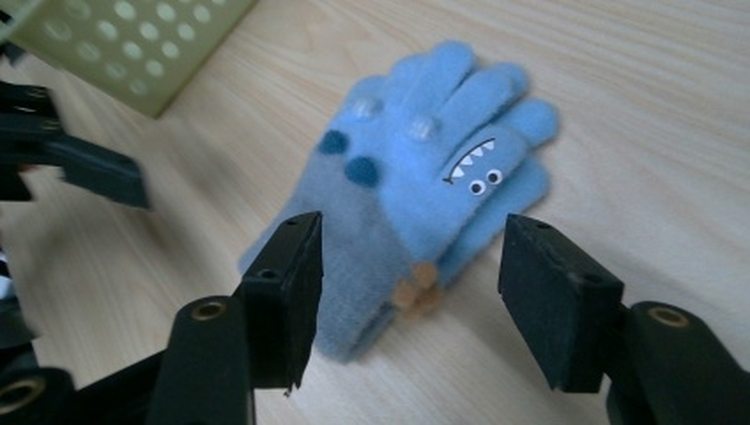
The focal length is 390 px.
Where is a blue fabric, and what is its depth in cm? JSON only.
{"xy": [423, 170], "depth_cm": 15.2}
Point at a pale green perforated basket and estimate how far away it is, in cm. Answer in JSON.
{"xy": [133, 45], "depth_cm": 22.0}
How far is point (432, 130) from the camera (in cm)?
15.2
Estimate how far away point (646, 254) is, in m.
0.126
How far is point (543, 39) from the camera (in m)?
0.169
